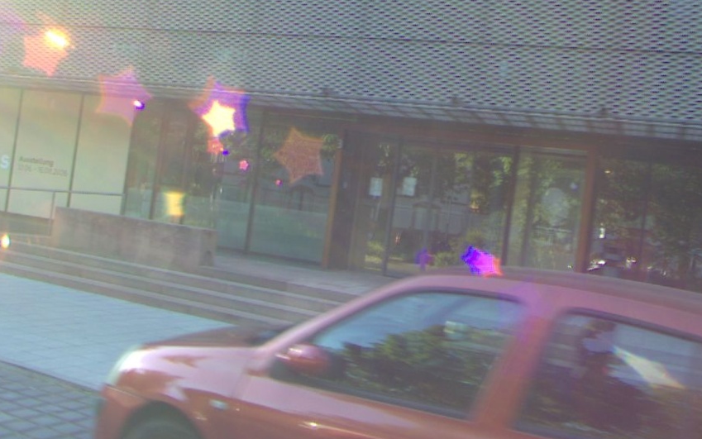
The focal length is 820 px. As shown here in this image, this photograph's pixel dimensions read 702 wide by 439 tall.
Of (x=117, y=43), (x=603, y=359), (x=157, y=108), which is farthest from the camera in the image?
(x=157, y=108)

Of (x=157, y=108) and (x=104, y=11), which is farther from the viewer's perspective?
(x=157, y=108)

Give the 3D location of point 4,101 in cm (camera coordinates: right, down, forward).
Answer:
(-742, -243, 1708)

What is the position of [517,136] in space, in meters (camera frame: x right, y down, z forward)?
(2.70, -1.31, 13.42)

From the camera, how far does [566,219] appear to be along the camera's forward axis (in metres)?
13.7

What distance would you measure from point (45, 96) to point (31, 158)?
128 centimetres

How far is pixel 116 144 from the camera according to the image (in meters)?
16.0

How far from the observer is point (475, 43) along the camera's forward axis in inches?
508

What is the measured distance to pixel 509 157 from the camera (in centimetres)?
1410

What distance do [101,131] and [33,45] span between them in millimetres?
2089

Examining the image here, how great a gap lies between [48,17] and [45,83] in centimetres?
180

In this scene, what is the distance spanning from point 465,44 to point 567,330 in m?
10.5

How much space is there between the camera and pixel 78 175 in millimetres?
16299

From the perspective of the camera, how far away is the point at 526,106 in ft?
41.3

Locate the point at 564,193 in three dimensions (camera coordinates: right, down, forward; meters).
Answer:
(3.48, -0.41, 13.54)

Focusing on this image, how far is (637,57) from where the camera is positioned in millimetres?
12117

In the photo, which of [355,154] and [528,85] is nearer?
[528,85]

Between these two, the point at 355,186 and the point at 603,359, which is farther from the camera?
the point at 355,186

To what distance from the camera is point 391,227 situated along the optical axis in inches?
558

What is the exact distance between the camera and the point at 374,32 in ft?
44.2

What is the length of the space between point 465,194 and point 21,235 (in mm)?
13576

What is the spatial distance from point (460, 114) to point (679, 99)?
121 inches

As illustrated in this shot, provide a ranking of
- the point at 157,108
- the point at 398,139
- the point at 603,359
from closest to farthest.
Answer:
the point at 603,359 → the point at 398,139 → the point at 157,108
